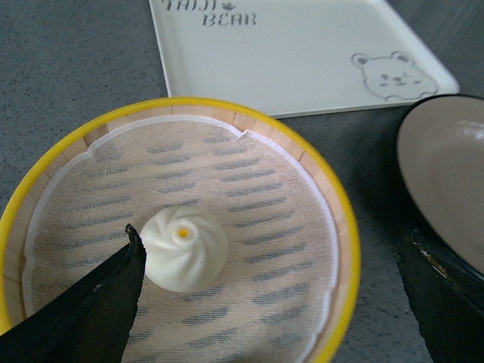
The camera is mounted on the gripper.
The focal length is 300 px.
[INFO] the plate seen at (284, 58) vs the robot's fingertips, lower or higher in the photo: higher
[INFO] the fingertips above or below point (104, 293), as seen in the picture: above
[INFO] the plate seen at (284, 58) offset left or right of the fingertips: right 4.8 cm
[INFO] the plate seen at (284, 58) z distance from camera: 39.2 cm
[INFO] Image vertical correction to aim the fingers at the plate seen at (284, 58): up
